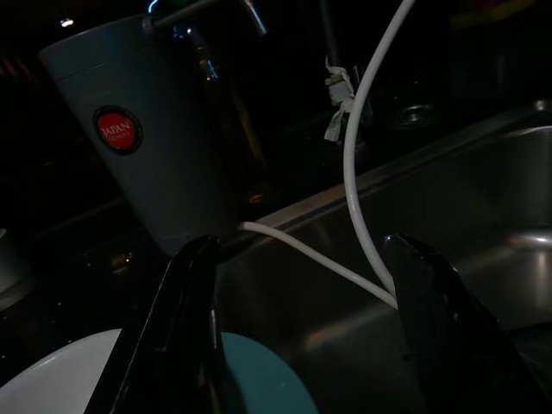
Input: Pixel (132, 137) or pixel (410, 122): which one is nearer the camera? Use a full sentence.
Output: Between pixel (132, 137) and pixel (410, 122), the one more in the foreground is pixel (132, 137).
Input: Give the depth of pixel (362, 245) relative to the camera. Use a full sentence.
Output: Seen from the camera, pixel (362, 245) lies at a depth of 301 millimeters.
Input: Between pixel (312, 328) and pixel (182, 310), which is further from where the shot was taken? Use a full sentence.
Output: For pixel (182, 310) versus pixel (312, 328), the deeper object is pixel (312, 328).
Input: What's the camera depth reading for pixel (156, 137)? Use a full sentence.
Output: The distance between the lens and pixel (156, 137) is 309 millimeters.
